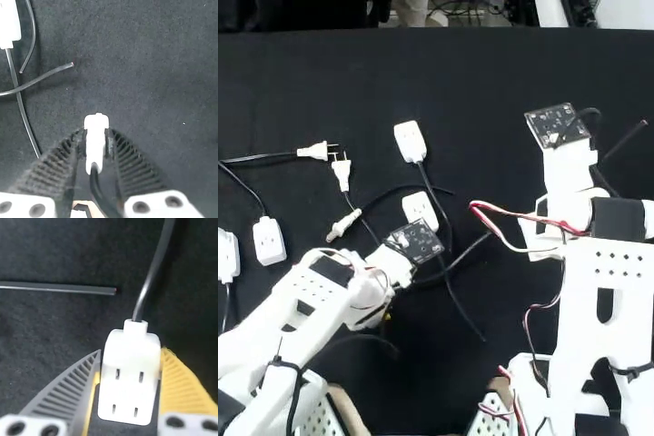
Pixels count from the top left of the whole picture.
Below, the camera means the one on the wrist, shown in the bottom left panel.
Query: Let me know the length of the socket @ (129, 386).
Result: 5.5 cm.
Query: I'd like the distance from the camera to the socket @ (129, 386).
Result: 10.7 cm.
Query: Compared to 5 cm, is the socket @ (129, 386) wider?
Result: No.
